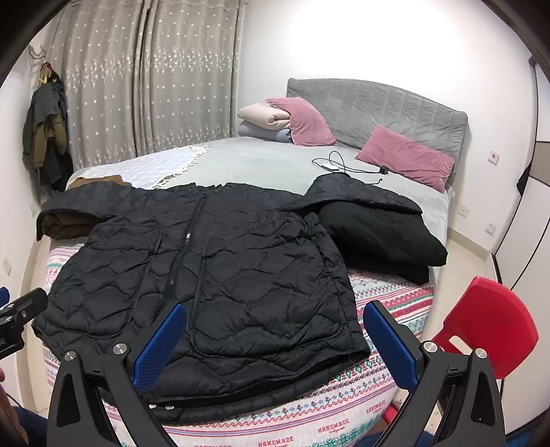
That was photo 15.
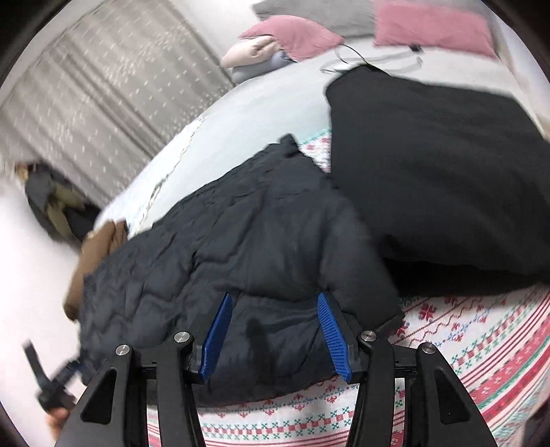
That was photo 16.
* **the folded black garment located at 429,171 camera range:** 103 millimetres
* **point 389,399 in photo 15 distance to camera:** 201 millimetres
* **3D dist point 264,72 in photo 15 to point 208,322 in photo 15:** 2834 millimetres
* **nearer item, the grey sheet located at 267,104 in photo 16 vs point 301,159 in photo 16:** Point 301,159 in photo 16
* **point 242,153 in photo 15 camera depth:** 1193 millimetres
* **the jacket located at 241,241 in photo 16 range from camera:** 177 millimetres
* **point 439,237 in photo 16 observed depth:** 90 millimetres
